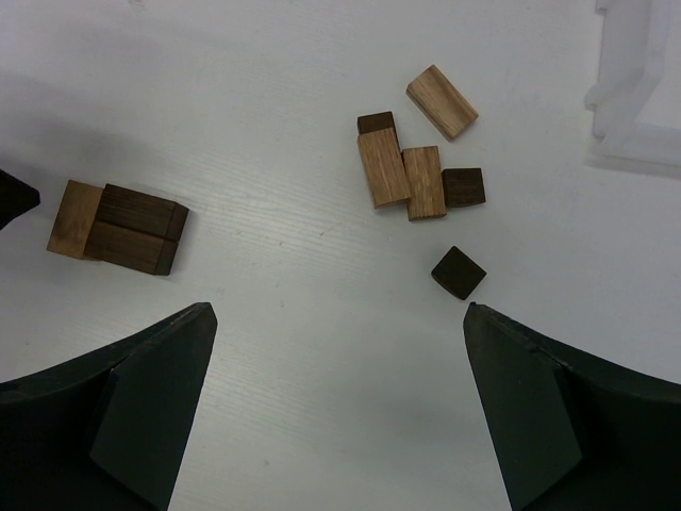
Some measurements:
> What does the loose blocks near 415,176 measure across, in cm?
Roughly 2.7 cm.
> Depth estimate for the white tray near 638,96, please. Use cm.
Roughly 30.7 cm.
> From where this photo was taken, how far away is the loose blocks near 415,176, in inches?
Roughly 13.6 in.
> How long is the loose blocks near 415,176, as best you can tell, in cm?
Roughly 6.0 cm.
